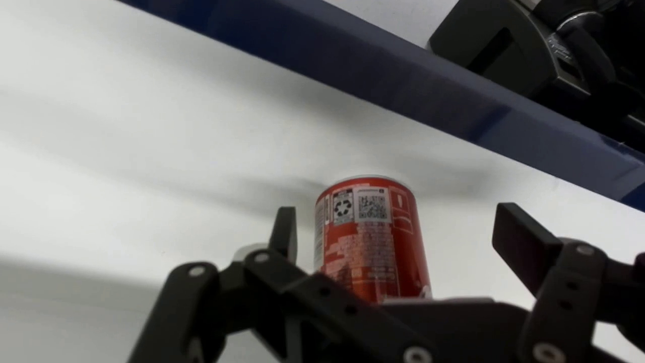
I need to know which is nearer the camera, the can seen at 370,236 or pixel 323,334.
pixel 323,334
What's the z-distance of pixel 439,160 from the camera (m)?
0.188 m
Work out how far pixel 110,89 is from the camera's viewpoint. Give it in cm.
16.2 cm
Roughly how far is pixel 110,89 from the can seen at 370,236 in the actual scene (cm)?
13.6 cm
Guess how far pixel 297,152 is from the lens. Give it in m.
0.186 m
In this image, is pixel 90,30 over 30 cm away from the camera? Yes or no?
no
